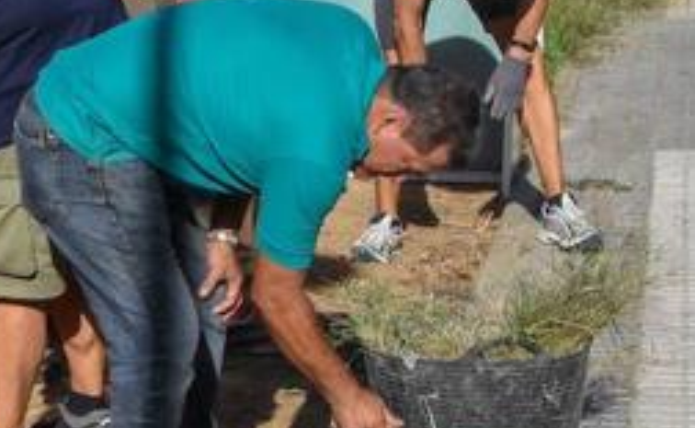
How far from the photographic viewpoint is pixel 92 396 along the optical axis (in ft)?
17.5

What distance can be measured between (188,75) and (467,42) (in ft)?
13.8

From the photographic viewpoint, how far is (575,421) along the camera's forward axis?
4.95m

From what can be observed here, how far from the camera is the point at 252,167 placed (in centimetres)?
398

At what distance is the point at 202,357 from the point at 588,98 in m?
6.26

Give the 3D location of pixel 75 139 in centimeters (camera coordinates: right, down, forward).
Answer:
(-56, -15, 416)

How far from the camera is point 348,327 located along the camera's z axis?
17.5 ft

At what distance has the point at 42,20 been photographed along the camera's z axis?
15.2ft

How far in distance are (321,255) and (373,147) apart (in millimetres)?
3638

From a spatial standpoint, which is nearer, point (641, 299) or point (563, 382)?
point (563, 382)

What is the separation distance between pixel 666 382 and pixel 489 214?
2.15 meters

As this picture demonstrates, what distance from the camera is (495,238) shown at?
7.60 m

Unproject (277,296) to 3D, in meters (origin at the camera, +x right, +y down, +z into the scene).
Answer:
(-0.14, 0.16, 3.97)

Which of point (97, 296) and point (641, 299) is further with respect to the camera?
point (641, 299)

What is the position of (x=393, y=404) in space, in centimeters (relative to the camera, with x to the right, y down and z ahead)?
(11, 45, 483)

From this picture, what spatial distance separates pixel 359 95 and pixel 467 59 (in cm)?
428

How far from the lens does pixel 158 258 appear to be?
424cm

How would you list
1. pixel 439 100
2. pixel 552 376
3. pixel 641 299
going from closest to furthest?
1. pixel 439 100
2. pixel 552 376
3. pixel 641 299

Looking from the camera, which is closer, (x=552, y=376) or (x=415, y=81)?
(x=415, y=81)

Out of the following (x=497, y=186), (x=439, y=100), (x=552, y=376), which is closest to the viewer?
(x=439, y=100)

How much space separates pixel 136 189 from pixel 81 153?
0.14 metres

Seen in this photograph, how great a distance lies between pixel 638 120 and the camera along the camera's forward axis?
1002cm

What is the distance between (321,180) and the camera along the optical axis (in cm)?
376
